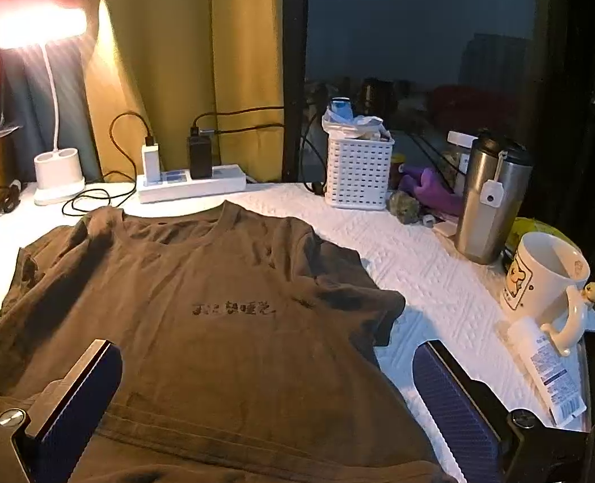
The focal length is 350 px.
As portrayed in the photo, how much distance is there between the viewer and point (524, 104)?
723 mm

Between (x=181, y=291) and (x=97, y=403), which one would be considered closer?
(x=97, y=403)

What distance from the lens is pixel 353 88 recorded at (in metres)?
0.647

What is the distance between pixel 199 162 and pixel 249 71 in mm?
172

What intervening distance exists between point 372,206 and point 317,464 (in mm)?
417

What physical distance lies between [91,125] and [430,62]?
726 millimetres

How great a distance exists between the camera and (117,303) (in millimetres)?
329

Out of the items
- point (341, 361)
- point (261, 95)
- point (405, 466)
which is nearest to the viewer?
point (405, 466)

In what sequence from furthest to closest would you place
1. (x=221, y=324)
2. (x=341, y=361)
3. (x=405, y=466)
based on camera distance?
(x=221, y=324), (x=341, y=361), (x=405, y=466)

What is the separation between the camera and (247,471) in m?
0.192

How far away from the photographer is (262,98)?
530mm

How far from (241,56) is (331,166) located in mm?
227

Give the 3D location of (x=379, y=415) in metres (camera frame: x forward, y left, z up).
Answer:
(0.237, -0.065, -0.132)

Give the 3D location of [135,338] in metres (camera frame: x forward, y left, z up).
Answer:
(0.291, 0.149, -0.091)

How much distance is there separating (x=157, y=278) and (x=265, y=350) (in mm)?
157

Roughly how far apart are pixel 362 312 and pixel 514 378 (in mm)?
166

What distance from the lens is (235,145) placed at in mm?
604

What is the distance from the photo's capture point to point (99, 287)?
1.126ft

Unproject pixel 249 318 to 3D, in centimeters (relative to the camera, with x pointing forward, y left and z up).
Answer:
(33.1, 4.6, -7.5)

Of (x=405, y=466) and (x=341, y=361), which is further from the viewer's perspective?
(x=341, y=361)

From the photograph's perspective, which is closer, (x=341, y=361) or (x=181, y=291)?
(x=341, y=361)

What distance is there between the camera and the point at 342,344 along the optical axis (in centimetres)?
29.0

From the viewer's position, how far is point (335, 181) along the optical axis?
53.5 centimetres
